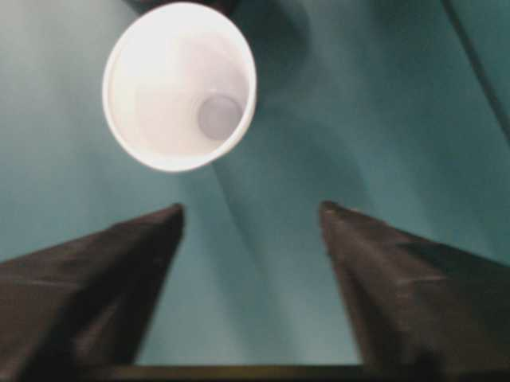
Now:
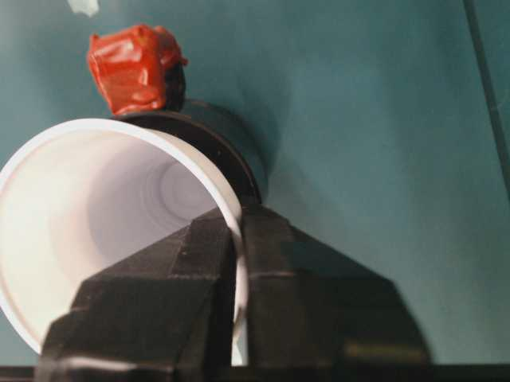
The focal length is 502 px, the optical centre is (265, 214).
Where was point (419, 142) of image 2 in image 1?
out of view
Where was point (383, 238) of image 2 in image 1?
[335, 16]
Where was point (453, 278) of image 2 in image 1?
[399, 39]
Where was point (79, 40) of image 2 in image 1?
out of view
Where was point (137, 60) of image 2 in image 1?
out of view
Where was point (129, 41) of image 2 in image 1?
out of view
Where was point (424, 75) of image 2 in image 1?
out of view
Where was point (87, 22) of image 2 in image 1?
out of view
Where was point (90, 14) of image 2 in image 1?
out of view
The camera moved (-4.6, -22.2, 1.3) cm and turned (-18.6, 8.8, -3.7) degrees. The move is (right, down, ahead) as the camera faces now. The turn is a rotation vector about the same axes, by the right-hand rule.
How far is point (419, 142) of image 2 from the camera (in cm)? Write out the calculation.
Match in image 1: out of view, so can't triangulate
Depth: about 22.4 cm
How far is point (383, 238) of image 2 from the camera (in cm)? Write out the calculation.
Match in image 1: (335, 16)
Lens distortion: small
Corrected for the turn = (335, 16) rotated by (18.6, -8.8, 3.7) degrees = (284, -201)
Shift in y = -201 - 238 = -439 px
Pixels from centre = -201 - 214 = -415 px
Depth = (focal length * move down - pixels from centre * move ahead) / shift = (502 * (-22.2) - (-415) * 1.3) / (-439) = (-11144.4 - (-539.5)) / (-439) = -10604.9 / (-439) = 24.2 cm
